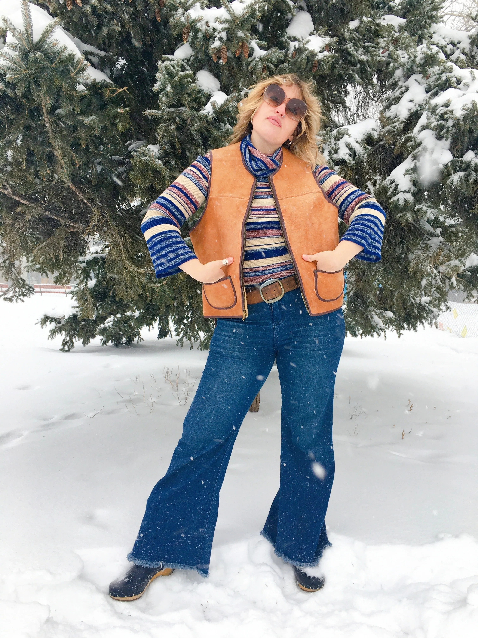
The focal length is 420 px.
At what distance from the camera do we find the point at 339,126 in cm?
368

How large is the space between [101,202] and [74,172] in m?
0.28

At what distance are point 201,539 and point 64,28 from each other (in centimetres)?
294

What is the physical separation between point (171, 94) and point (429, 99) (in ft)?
5.75

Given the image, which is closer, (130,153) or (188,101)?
(188,101)

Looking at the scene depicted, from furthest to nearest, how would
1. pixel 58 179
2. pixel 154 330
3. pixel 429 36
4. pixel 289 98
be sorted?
pixel 154 330, pixel 429 36, pixel 58 179, pixel 289 98

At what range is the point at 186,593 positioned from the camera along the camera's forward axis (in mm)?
1729

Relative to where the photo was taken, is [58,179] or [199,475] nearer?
[199,475]

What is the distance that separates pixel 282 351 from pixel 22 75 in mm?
1628

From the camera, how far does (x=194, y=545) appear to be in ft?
5.86

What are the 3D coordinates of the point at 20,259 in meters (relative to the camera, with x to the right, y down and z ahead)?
(-1.85, -0.51, 3.55)

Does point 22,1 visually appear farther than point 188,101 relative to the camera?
No

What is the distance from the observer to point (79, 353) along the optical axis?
24.6 ft

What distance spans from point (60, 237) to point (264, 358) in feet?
6.48

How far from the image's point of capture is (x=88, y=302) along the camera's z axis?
3197mm

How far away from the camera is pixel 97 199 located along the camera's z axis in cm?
272

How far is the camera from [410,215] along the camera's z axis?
2791mm

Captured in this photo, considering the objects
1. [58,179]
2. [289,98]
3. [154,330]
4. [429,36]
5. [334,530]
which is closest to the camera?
[289,98]

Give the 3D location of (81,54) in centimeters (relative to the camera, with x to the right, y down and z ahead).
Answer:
(-79, -133, 210)

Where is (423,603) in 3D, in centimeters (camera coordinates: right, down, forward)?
(72, 111, 163)

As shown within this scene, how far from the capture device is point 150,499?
176cm

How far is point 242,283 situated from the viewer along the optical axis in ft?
5.38

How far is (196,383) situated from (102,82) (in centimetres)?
386
